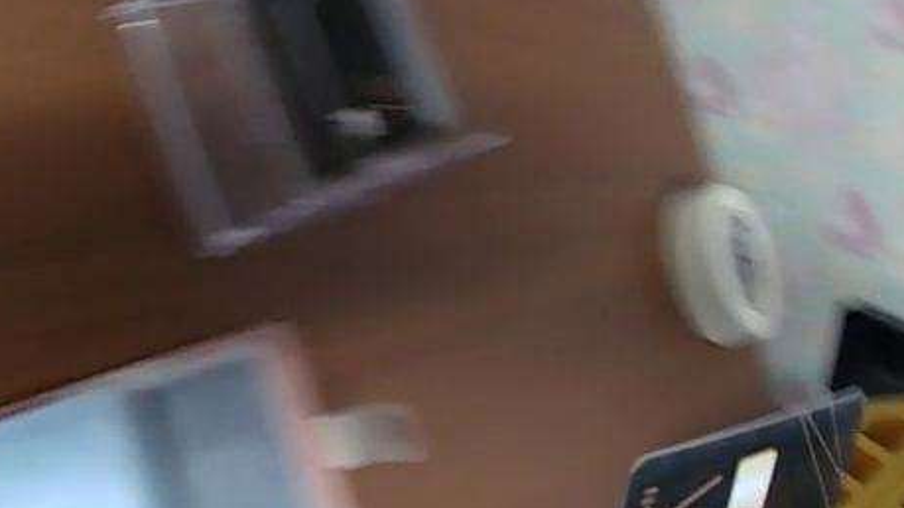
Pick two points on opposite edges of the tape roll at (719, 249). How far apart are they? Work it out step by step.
True span ≈ 12.0 cm
Edge pixels: (699, 186), (746, 344)
Span in pixels = √((746 - 699)² + (344 - 186)²) = 165 px
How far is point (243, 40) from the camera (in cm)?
32.2
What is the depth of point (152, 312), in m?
0.275
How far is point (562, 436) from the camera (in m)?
0.430
